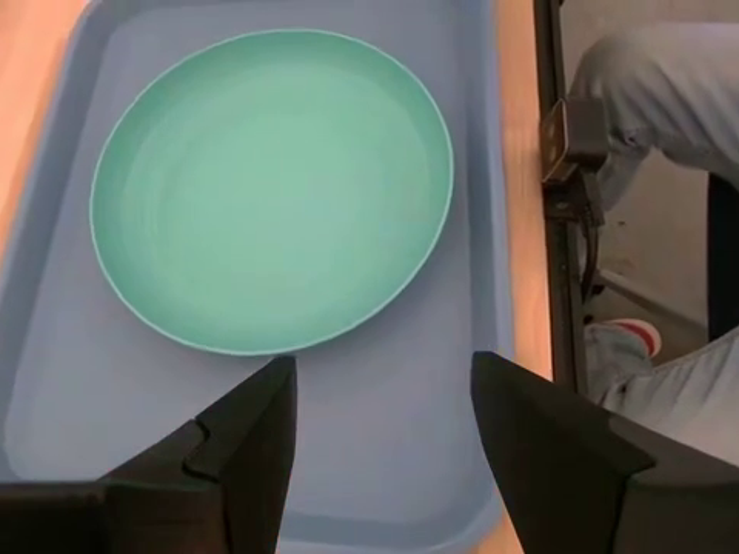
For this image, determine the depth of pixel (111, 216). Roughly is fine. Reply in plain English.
The distance between the lens and pixel (111, 216) is 34 cm.
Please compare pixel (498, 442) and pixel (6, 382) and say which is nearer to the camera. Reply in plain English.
Pixel (498, 442) and pixel (6, 382) differ in depth, and the closer of them is pixel (498, 442).
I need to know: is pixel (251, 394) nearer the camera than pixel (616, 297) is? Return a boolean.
True
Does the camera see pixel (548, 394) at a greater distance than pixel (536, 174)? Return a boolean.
False
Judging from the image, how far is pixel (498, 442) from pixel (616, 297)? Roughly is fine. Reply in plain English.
A string stretched from pixel (498, 442) to pixel (616, 297) would measure 110 cm.
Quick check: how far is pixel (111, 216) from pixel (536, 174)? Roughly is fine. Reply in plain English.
As the crow flies, pixel (111, 216) to pixel (536, 174) is 30 cm.
